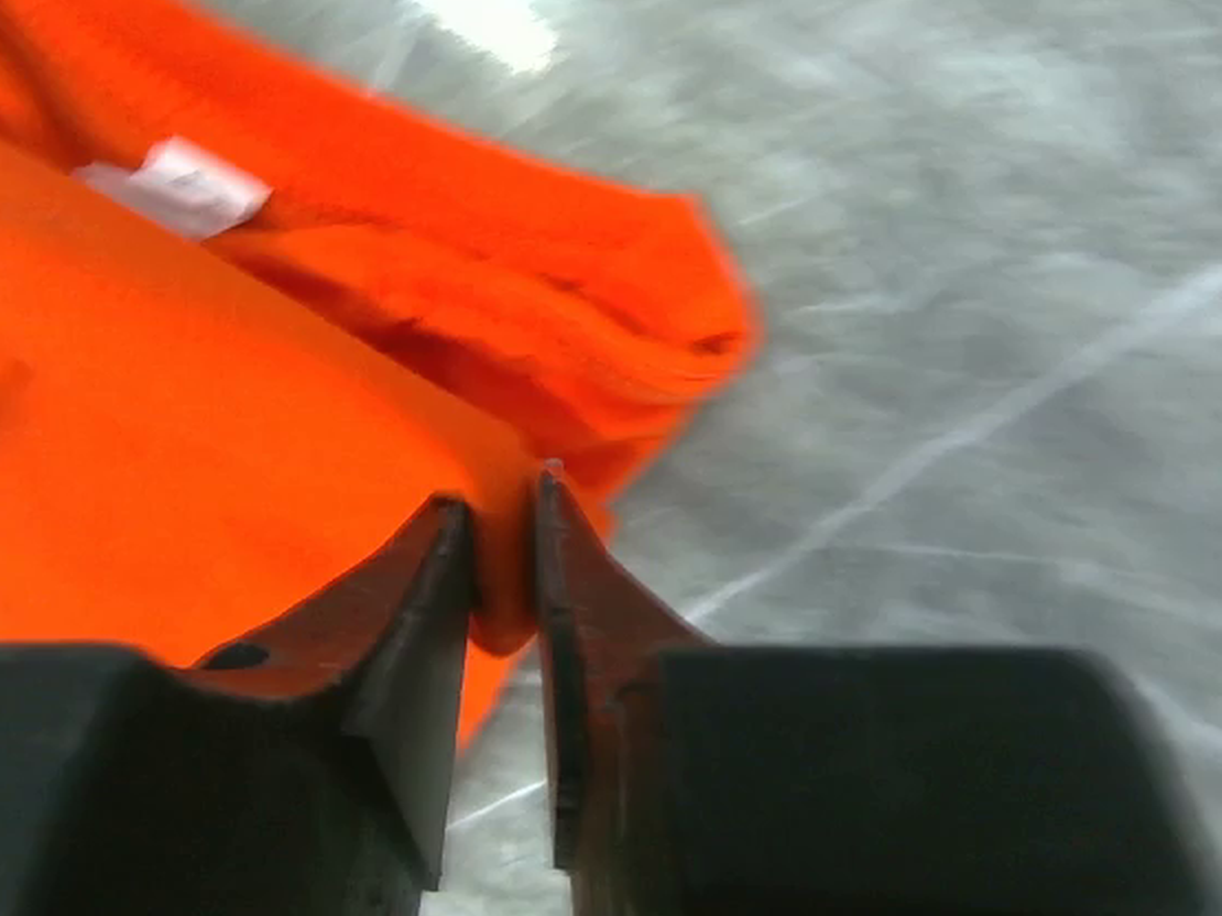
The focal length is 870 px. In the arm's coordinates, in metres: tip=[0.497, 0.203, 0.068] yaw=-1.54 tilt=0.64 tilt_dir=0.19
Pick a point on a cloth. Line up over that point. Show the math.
Cloth: pixel (100, 428)
Where the gripper would land: (503, 499)
Gap right in the picture ≈ -0.095 m
Gap up in the picture ≈ 0.000 m
Picture right, in the arm's axes = (cos(yaw), sin(yaw)) = (cos(-1.54), sin(-1.54)) = (0.031, -1.000)
Picture up, in the arm's axes = (-sin(yaw), cos(yaw)) = (1.000, 0.031)
Move = gap right × picture right + gap up × picture up = -0.095 × (0.031, -1.000) + 0.000 × (1.000, 0.031) = (-0.003, 0.095) m
Goal = tip + move = (0.497, 0.203) + (-0.003, 0.095) = (0.494, 0.298) m
Distance to move = √((-0.003)² + 0.095²) = 0.095 m
Lined up before moving (within 0.02 m)? 0.095 ≥ 0.02, so no
